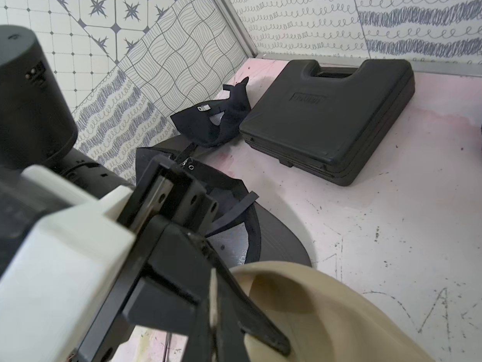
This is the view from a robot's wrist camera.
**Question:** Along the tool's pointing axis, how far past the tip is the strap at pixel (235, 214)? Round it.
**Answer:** About 11 inches.

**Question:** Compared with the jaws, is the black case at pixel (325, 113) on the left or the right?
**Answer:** I'd say right.

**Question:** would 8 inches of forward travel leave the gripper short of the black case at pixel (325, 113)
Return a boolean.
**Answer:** True

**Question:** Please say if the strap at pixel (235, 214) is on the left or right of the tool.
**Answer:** Pretty sure it's right.

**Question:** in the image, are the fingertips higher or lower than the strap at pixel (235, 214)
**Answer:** In the image, the fingertips appear lower than the strap at pixel (235, 214).

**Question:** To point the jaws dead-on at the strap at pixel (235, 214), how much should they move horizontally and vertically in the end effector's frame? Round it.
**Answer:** Shift 1 inch right and 6 inches down.

